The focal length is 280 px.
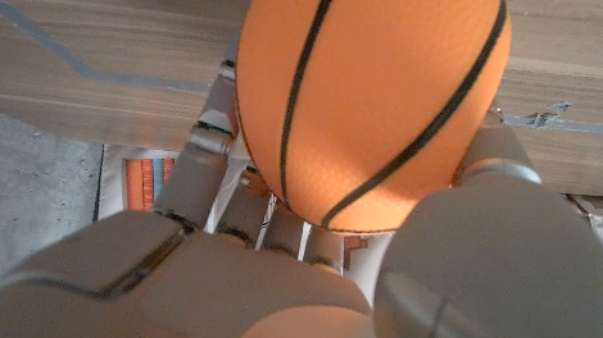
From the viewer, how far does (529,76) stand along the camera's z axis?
0.649 feet

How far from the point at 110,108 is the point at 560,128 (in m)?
0.490

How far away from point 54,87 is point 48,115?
127 millimetres

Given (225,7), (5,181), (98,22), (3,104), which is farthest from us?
(5,181)

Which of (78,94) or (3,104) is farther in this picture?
(3,104)

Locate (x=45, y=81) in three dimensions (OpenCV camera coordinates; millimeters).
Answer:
(-260, -82, 307)

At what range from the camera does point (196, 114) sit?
0.343 m

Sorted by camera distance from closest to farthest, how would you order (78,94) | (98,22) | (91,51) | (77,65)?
(98,22), (91,51), (77,65), (78,94)

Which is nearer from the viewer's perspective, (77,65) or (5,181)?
(77,65)

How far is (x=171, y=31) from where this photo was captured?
20.4 centimetres

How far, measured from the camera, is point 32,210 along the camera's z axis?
483mm

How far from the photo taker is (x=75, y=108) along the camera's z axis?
375mm

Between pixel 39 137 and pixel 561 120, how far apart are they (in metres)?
0.703

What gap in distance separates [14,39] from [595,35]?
1.310 feet

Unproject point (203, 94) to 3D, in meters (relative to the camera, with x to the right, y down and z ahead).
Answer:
(-0.097, -0.068, 0.291)

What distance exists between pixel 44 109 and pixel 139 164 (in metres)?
0.174

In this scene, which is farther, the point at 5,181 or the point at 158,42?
the point at 5,181

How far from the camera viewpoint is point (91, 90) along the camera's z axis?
31.5 cm

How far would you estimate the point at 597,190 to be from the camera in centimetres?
44.8

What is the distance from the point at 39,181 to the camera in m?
0.491

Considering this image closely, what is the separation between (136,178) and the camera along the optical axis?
21.61 inches

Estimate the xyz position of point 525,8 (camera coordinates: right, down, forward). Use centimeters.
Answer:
(11.7, -7.7, 14.6)

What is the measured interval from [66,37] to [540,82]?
0.354 m
